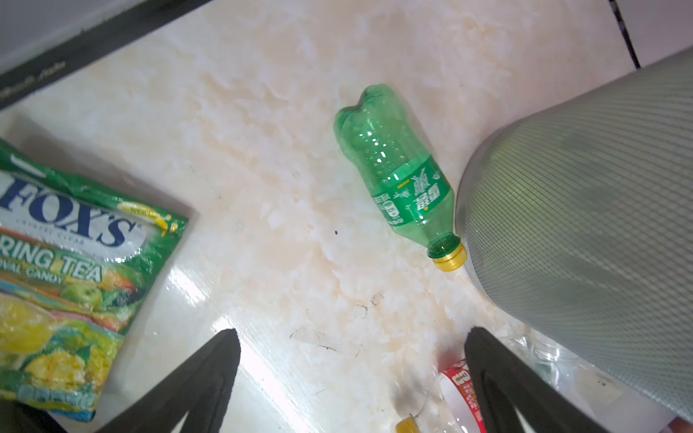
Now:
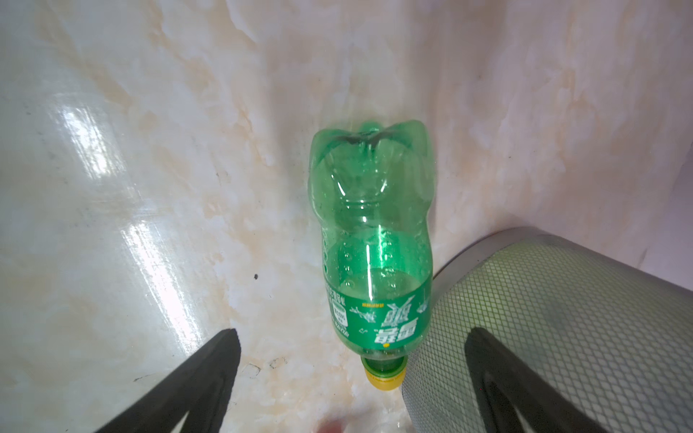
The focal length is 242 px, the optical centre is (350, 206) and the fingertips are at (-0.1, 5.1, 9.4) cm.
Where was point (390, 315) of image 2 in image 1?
[417, 185]
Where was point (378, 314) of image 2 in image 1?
[409, 188]
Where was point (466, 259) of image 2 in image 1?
[474, 166]
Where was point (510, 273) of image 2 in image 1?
[513, 148]
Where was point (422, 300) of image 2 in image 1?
[433, 171]
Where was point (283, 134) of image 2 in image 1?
[317, 137]
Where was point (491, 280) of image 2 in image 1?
[501, 162]
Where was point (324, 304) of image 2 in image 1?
[387, 239]
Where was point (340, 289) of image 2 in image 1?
[381, 188]
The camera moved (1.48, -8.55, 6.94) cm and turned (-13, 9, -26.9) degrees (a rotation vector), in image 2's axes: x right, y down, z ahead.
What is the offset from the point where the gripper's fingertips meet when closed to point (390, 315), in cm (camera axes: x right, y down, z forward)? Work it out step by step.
In image 1: (417, 185)
Lens distortion: small
Without the rotation = (417, 185) rotated by (13, -9, 26.9) degrees = (395, 156)
Parallax in y = 156 - 315 = -159 px
Pixels from centre = 156 - 206 = -50 px
Depth = (focal length * move down - pixels from centre * move ahead) / parallax = (242 * (-8.55) - (-50) * 6.94) / (-159) = (-2069.1 - (-347)) / (-159) = -1722.1 / (-159) = 10.8 cm
Right of the camera ~ 1.8 cm
Down from the camera ~ 4.6 cm
Offset = (right, down, depth) - fingertips = (1.8, 4.6, 10.8) - (-0.1, 5.1, 9.4) = (1.9, -0.5, 1.4) cm
Between the fingers? maybe
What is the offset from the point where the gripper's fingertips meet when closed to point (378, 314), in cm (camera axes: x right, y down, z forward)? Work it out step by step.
In image 1: (409, 188)
Lens distortion: small
Without the rotation = (409, 188) rotated by (13, -9, 26.9) degrees = (387, 155)
Parallax in y = 155 - 314 = -159 px
Pixels from centre = 155 - 206 = -51 px
Depth = (focal length * move down - pixels from centre * move ahead) / parallax = (242 * (-8.55) - (-51) * 6.94) / (-159) = (-2069.1 - (-353.94)) / (-159) = -1715.16 / (-159) = 10.8 cm
Right of the camera ~ 1.3 cm
Down from the camera ~ 4.5 cm
Offset = (right, down, depth) - fingertips = (1.3, 4.5, 10.8) - (-0.1, 5.1, 9.4) = (1.4, -0.6, 1.4) cm
Between the fingers? maybe
